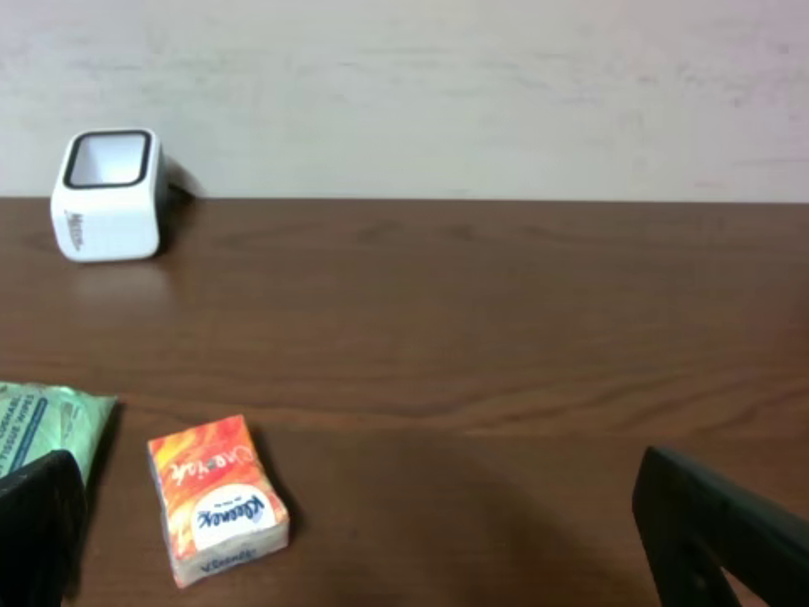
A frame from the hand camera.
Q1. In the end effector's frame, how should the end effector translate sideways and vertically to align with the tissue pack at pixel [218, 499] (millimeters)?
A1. 61 mm to the left, then 112 mm down

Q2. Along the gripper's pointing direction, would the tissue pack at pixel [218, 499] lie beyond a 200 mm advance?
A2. nope

